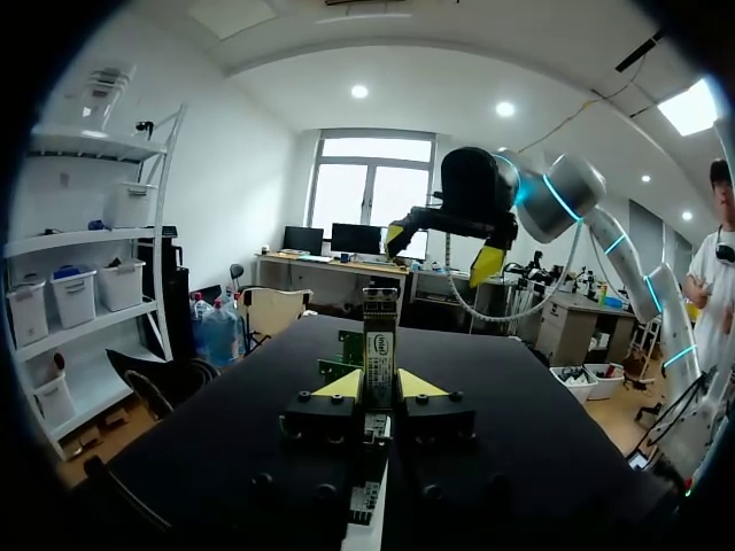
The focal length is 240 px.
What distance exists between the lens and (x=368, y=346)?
0.108 m

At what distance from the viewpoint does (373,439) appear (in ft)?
0.351

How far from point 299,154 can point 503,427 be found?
377.9cm

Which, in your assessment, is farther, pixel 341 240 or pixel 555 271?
pixel 341 240

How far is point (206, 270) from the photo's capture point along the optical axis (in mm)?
1934

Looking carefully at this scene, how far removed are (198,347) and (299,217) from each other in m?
2.309

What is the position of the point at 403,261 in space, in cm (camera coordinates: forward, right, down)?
(289.1, 29.8, -23.4)

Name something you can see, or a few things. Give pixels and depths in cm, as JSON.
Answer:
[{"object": "optical module", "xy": [379, 334], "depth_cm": 10.9}]

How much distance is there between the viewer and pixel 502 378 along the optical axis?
44.3cm

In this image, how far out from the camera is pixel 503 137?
2.387m

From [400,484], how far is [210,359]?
1.876m

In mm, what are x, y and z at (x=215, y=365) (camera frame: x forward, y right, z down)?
(1467, -1259, 655)

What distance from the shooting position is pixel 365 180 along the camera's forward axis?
3111 mm

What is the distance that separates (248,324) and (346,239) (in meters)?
1.810

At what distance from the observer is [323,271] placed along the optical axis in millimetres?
3130

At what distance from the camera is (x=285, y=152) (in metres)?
2.811

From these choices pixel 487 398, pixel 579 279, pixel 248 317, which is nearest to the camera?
pixel 487 398

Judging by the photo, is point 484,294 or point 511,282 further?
point 484,294
